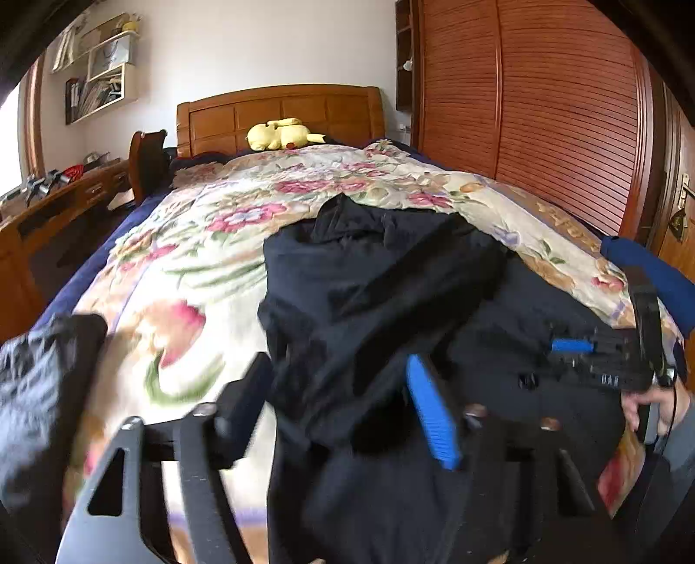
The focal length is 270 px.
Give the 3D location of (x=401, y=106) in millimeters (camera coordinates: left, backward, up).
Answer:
(-464, -1654, 1414)

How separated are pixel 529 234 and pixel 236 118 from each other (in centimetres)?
174.0

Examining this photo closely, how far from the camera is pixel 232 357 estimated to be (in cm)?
26.9

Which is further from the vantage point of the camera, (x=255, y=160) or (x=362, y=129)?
(x=362, y=129)

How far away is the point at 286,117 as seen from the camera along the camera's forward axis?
148.1 cm

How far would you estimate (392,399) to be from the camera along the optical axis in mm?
206

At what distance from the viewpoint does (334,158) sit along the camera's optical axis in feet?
4.32

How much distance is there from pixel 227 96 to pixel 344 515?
199.5 centimetres

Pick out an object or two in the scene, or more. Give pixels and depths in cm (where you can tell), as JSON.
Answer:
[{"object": "yellow plush toy", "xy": [279, 133], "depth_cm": 136.8}, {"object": "floral quilt", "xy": [195, 243], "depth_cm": 52.9}, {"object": "slatted wooden wardrobe", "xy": [543, 109]}, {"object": "wooden headboard", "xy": [277, 109], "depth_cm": 143.7}, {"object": "large black coat", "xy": [391, 278], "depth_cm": 33.2}]

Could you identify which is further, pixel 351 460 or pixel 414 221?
pixel 414 221

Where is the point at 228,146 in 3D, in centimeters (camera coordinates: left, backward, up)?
(72.9, -144.8, 94.3)

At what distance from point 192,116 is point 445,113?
5.177ft

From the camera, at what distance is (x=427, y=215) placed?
55.3 cm

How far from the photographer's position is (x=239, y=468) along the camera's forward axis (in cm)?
16.8

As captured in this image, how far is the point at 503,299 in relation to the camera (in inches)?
13.14

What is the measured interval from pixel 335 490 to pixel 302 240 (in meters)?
0.40

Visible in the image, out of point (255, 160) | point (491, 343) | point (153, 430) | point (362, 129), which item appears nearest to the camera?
point (153, 430)

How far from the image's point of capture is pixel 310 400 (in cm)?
21.2
